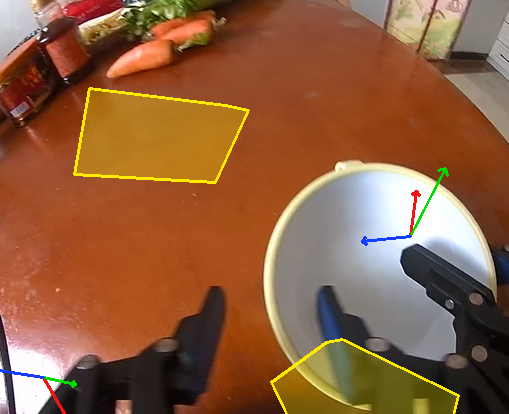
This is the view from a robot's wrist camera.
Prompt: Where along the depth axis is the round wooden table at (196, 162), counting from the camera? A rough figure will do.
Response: I'd say 197 mm.

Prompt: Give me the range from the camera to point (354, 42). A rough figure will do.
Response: Roughly 285 mm from the viewpoint.

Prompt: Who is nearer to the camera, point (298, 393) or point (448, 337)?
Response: Point (448, 337) is nearer the lens.

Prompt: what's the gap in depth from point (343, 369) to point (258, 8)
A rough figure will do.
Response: Roughly 289 mm.

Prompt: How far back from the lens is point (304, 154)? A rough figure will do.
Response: 193 mm or so.

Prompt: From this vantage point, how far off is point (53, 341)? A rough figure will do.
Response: 136 mm.

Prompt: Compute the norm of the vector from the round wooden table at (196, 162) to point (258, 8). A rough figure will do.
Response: Around 336 mm.

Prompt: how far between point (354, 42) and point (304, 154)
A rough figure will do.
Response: Somewhere around 216 mm.

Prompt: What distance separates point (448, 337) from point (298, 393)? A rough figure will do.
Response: 83 mm

